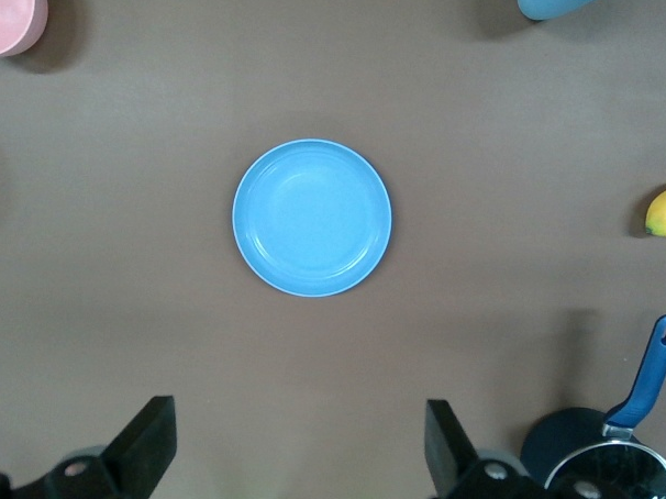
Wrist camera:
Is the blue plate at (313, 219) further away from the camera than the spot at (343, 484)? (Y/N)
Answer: N.
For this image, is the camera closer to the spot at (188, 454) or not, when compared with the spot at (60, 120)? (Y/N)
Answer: N.
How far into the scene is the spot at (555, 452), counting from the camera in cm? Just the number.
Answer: 54.6
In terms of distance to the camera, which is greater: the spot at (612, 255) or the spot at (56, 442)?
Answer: spot at (56, 442)
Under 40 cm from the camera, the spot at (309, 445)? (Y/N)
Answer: N.
